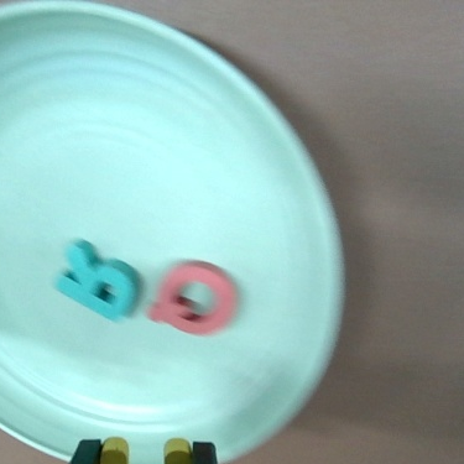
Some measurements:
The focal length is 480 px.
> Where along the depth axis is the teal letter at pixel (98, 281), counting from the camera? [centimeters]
21 centimeters.
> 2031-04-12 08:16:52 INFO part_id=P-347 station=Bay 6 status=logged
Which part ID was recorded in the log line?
P-347
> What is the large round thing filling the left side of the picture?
A plate
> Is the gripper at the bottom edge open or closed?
Open
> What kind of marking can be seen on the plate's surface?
Faint curved rings
